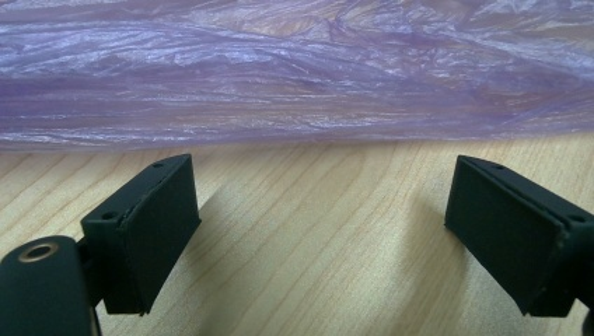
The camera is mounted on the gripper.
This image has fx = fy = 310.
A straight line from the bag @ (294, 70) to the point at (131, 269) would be 8.2 cm long.
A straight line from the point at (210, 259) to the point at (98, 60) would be 8.4 cm long.
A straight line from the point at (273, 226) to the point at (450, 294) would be 5.7 cm long.
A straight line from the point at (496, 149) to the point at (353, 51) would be 6.5 cm long.
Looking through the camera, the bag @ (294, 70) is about 11.1 cm away.
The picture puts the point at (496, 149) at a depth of 11.2 cm.
